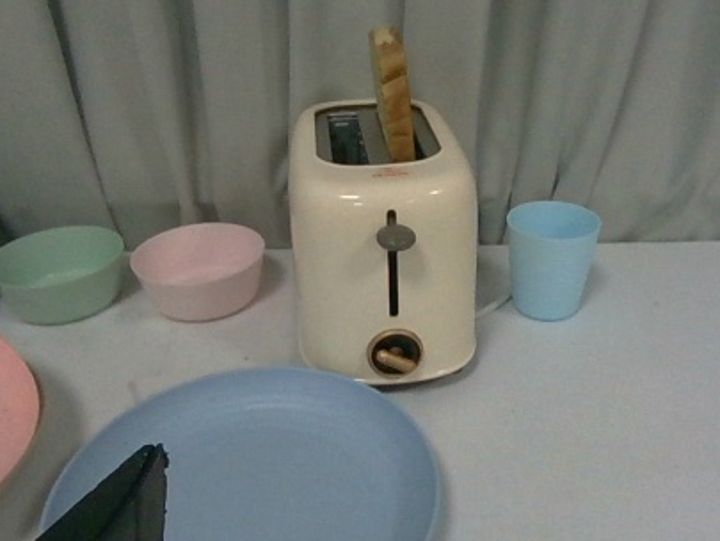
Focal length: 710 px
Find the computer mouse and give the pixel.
This image doesn't seem to have a computer mouse in it.
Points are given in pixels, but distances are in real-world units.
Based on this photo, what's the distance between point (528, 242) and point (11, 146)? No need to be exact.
I'd say 47cm.
